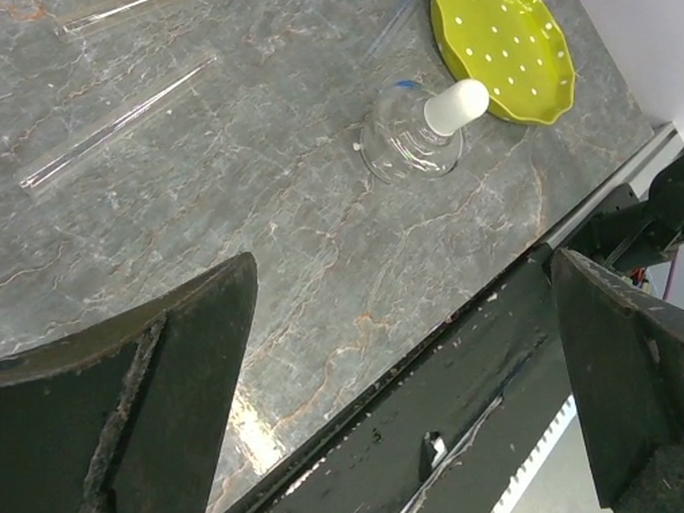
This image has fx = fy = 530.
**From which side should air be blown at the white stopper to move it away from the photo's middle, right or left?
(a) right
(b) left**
b

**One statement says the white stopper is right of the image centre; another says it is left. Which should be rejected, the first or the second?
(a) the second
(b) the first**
a

